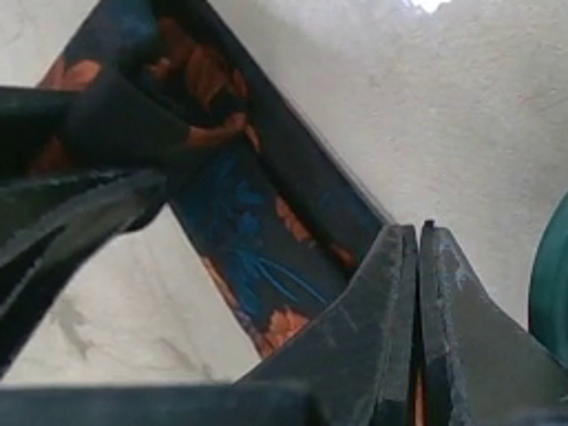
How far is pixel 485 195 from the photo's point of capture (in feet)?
0.68

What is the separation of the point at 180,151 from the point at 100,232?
26mm

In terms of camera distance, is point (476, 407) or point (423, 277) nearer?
point (476, 407)

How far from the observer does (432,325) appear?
0.10 metres

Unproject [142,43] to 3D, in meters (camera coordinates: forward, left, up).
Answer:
(0.224, 0.035, 0.043)

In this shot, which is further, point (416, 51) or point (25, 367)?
point (25, 367)

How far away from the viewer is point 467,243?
0.699ft

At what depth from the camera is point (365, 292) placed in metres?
0.11

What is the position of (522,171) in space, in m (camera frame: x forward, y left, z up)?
(0.200, -0.056, 0.010)

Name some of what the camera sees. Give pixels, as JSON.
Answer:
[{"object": "tie", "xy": [222, 193]}]

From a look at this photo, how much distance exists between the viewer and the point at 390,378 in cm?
8.5

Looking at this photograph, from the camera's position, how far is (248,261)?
9.50 inches

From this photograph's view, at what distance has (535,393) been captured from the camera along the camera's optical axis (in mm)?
80

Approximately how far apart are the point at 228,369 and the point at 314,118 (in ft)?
0.28

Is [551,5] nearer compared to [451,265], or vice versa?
[451,265]

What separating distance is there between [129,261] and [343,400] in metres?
0.21

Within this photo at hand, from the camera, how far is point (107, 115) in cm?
20.0

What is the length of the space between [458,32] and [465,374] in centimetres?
13.4
